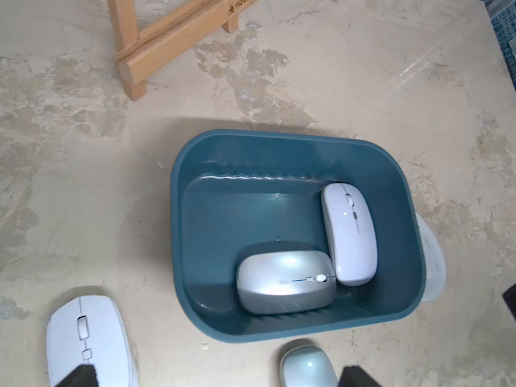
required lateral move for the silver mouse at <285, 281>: right
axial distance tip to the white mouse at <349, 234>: 19.2 cm
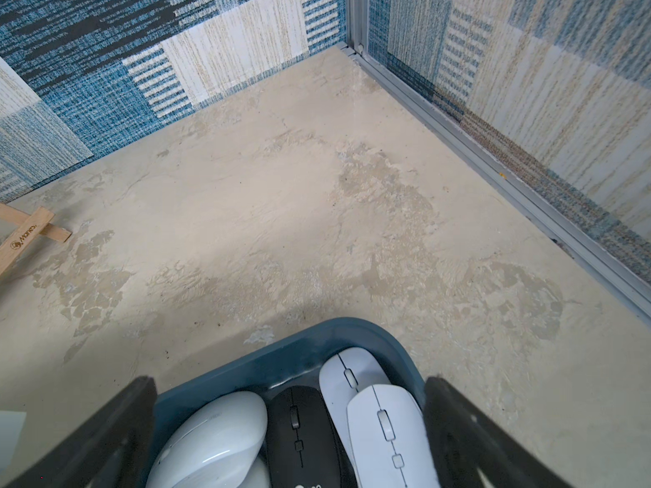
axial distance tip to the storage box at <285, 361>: 11.4 cm
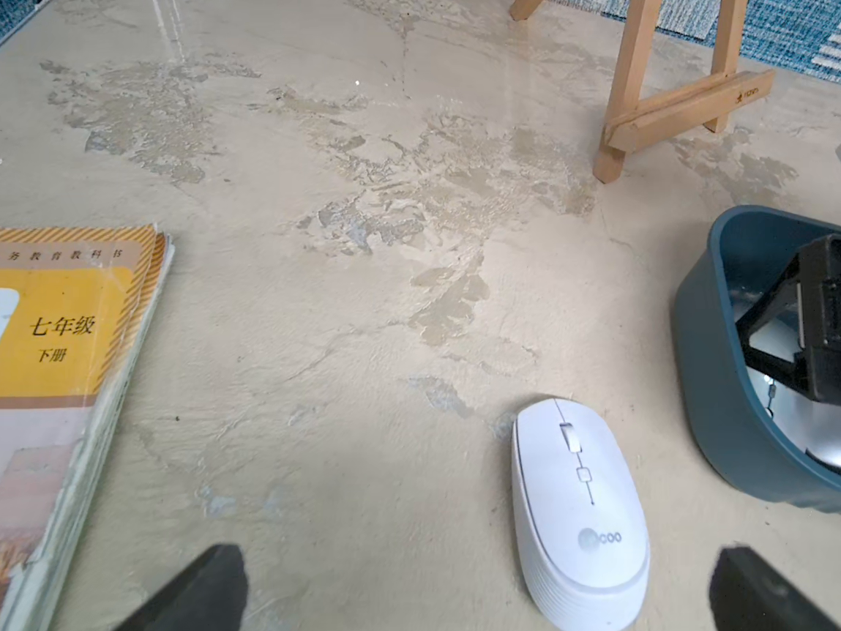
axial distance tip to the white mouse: 8.5 cm
